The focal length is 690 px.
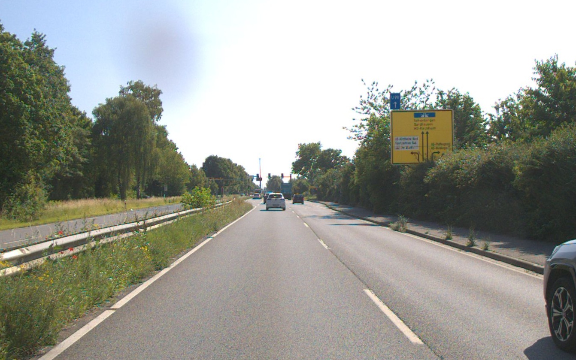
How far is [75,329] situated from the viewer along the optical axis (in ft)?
25.1

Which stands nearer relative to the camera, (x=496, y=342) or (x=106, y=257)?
(x=496, y=342)

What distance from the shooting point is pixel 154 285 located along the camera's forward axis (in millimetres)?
11248

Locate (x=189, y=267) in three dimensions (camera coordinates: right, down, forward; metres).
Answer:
(-2.00, 1.69, 14.04)

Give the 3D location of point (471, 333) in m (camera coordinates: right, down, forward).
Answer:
(2.07, 1.64, 7.78)

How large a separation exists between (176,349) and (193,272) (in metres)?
6.51

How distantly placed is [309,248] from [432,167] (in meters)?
17.7

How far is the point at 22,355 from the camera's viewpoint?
243 inches

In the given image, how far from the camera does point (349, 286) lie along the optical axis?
11.4 metres

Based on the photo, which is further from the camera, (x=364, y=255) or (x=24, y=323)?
(x=364, y=255)

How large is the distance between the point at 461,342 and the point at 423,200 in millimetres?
30901

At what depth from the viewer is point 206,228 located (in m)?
23.8

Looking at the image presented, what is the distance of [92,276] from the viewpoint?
31.5 feet

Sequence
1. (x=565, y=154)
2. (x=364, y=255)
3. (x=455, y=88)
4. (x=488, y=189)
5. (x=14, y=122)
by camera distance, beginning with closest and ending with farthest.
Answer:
(x=364, y=255), (x=565, y=154), (x=488, y=189), (x=14, y=122), (x=455, y=88)

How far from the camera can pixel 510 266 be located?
1525cm

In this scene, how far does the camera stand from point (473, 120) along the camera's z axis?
4640cm

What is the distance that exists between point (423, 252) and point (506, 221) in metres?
6.94

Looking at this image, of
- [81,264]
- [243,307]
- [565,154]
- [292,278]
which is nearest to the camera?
[243,307]

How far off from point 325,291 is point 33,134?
1447 inches

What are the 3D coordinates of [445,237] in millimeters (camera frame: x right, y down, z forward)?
(5212, 1835, 22893)

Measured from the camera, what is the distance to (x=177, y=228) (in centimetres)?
2008

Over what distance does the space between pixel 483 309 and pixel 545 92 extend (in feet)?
68.5

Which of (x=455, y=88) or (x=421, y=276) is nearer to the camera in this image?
(x=421, y=276)
